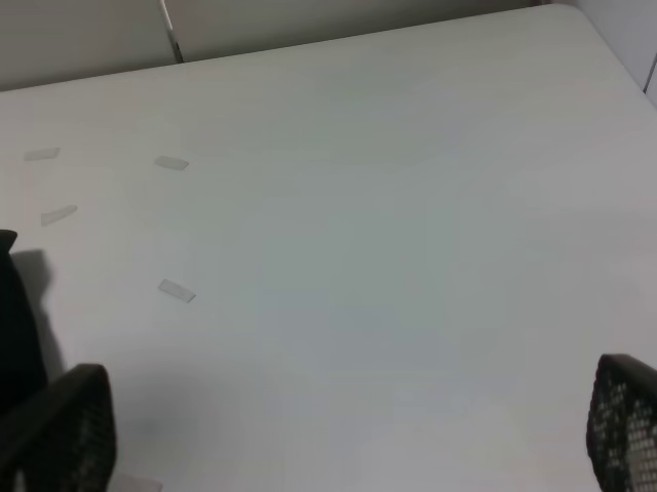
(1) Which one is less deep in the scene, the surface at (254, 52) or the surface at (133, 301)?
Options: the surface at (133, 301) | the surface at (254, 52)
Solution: the surface at (133, 301)
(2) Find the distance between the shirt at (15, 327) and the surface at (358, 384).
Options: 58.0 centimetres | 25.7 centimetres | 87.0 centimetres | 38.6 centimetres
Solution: 25.7 centimetres
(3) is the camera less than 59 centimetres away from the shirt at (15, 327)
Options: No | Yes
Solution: Yes
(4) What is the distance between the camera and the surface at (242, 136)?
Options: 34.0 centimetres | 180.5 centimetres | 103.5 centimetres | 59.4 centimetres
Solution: 59.4 centimetres
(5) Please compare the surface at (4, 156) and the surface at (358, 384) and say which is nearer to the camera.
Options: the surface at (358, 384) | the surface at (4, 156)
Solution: the surface at (358, 384)
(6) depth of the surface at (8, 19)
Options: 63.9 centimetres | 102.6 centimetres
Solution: 63.9 centimetres
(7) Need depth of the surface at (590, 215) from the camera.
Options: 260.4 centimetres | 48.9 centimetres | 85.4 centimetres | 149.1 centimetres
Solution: 48.9 centimetres
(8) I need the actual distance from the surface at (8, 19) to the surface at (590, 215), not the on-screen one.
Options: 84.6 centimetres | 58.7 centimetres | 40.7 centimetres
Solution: 58.7 centimetres
